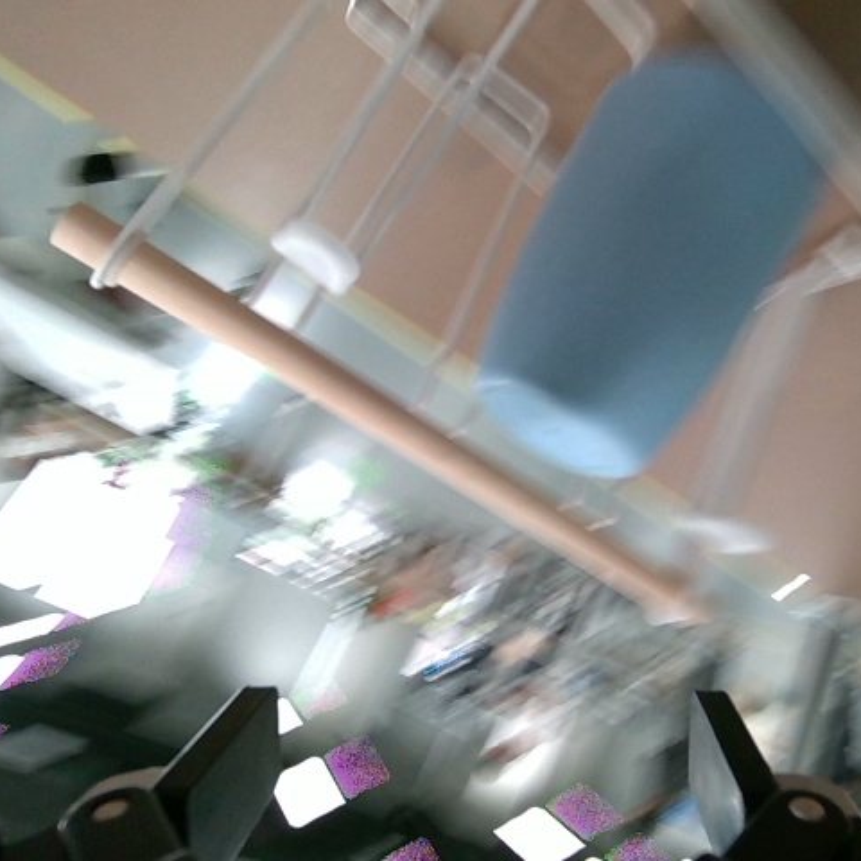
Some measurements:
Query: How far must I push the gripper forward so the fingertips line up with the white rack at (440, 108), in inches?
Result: 7.2 inches or so.
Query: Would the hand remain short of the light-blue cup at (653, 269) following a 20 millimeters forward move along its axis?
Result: yes
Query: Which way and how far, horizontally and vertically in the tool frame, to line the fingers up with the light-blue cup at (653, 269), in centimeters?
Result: You'd move 4.6 centimeters right and 10.8 centimeters up.
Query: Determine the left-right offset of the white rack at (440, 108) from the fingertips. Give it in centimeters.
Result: I'd say 3.4 centimeters left.
